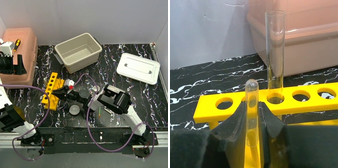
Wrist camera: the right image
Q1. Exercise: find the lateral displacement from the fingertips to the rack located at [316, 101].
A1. 80 mm to the right

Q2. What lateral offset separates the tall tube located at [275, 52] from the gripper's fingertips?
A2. 29 mm to the right

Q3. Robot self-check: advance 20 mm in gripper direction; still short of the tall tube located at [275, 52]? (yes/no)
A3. yes

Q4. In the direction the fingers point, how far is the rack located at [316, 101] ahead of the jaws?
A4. 15 mm

